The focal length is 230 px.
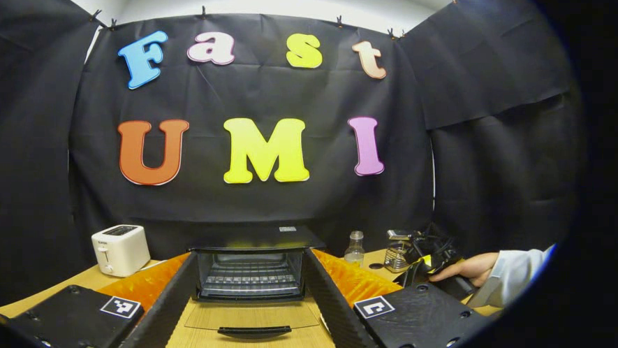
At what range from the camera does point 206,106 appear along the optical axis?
2.596 ft

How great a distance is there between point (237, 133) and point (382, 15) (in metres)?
1.532

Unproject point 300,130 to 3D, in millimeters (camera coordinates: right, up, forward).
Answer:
(-31, 202, 898)

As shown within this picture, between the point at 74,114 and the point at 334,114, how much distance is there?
1.143 meters

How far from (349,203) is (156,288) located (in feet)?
2.889

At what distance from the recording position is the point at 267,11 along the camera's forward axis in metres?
0.962

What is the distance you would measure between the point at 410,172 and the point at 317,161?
0.483m

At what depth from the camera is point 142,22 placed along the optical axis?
0.638 meters

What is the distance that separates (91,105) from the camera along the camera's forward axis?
539 mm

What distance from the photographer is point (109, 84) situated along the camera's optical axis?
598 mm

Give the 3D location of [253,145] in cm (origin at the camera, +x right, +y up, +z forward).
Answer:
(-21.4, 12.4, 83.3)

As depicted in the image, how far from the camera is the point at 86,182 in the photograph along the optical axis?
0.543 metres

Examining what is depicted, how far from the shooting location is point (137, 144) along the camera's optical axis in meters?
0.666

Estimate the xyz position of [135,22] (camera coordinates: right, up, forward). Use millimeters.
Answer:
(-832, 900, 620)

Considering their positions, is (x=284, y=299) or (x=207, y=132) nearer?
(x=284, y=299)

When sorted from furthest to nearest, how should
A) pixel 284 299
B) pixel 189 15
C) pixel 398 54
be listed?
pixel 398 54, pixel 189 15, pixel 284 299

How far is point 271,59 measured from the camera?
898mm

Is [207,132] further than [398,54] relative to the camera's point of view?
No

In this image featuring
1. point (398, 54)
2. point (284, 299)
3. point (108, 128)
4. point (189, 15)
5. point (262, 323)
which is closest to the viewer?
point (262, 323)

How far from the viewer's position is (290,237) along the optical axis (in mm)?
562

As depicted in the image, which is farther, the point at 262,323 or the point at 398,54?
the point at 398,54

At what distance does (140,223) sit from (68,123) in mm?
567

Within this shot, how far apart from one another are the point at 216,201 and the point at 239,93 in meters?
0.510
